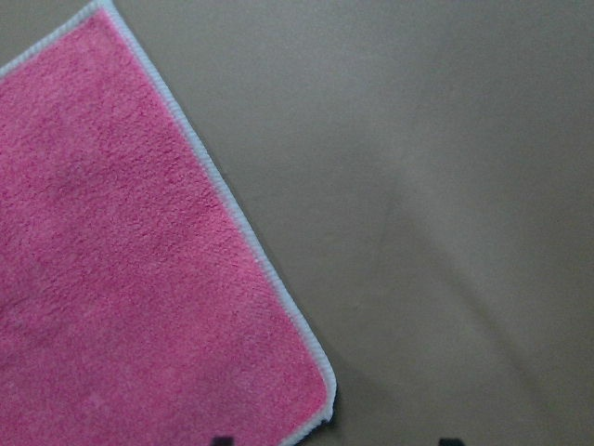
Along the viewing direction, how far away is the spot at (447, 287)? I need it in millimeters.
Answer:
201 mm
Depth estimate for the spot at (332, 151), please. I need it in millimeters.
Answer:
209 mm
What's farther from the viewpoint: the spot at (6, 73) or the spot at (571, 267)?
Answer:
the spot at (6, 73)
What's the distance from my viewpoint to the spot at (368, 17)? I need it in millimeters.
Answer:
209 mm
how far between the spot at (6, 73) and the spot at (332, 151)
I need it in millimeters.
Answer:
180 mm
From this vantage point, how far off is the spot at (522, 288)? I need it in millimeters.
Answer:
197 mm
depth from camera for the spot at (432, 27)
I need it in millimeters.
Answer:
206 mm
